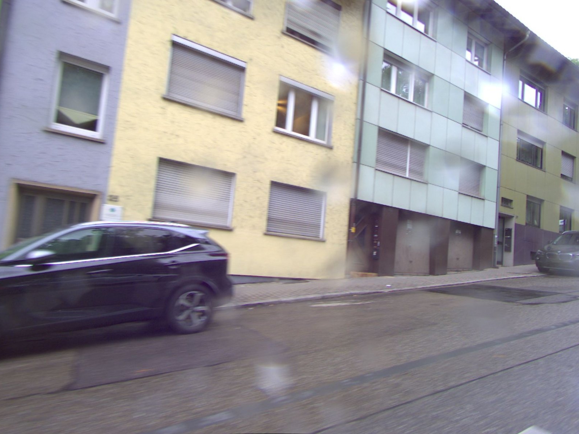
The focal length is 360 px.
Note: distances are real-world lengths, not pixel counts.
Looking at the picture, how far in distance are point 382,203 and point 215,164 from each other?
5.93 metres

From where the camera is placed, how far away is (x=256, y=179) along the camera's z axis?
9472 millimetres

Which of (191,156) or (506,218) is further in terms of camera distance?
(506,218)

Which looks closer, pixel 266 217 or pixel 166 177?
pixel 166 177

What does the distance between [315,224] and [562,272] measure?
9.67 meters

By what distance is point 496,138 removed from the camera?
1599 cm

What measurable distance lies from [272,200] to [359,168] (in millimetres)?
3291

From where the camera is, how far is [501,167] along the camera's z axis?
639 inches

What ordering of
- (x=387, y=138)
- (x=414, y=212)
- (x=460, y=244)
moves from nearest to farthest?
(x=387, y=138) < (x=414, y=212) < (x=460, y=244)

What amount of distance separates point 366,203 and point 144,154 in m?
7.24

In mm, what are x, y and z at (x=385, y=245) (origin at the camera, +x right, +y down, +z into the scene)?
(3223, 915, 12124)

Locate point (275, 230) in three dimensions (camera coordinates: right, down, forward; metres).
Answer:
(-0.38, 0.35, 9.78)

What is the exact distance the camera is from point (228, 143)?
355 inches

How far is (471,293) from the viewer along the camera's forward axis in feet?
27.4

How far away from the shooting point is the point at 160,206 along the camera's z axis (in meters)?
8.16

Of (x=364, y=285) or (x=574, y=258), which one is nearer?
(x=364, y=285)

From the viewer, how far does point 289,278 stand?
9.70m

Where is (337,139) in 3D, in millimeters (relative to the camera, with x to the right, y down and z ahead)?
(1446, -2287, 11037)

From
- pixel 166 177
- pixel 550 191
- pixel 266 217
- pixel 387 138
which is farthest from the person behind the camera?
pixel 550 191

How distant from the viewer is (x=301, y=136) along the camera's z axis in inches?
406

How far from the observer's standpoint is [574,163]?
2028 cm

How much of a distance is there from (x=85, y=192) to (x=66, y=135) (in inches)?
46.2

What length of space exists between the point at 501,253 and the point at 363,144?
9690 millimetres
